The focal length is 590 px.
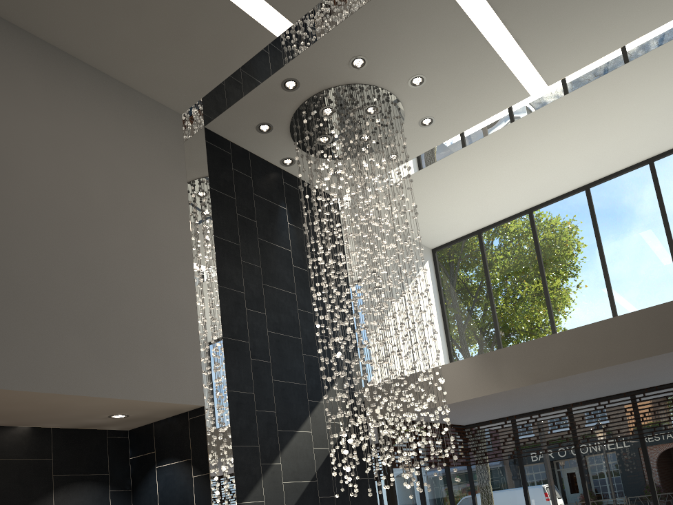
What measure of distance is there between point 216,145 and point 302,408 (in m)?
3.07

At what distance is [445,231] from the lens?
33.1 ft

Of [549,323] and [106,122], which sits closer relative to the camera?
[106,122]

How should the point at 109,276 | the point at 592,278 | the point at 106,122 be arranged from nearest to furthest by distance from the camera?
the point at 109,276
the point at 106,122
the point at 592,278

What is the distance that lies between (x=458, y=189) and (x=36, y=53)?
5450 mm

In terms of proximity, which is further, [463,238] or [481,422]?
[463,238]

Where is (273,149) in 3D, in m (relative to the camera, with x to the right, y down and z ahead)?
(-0.75, -1.17, 7.52)

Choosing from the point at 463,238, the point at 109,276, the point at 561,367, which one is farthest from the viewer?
the point at 463,238

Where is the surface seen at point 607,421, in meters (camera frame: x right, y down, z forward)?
(3.81, 2.31, 8.00)

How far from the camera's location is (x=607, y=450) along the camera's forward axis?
25.8ft

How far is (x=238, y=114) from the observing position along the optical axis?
6.90m

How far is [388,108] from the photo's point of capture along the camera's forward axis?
7.12 metres

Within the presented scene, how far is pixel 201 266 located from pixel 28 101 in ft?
6.41

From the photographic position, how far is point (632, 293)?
8.35m

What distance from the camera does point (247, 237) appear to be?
6.90m

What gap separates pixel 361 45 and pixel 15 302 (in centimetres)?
389

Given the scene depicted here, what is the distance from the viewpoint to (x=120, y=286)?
5.31m

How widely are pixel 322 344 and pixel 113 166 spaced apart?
302 cm

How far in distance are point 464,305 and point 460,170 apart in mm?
2472

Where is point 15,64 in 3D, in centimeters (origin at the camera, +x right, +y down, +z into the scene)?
(-263, -149, 541)

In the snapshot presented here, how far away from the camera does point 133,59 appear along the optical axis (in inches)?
239

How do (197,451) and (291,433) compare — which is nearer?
(197,451)

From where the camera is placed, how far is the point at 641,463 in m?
7.56
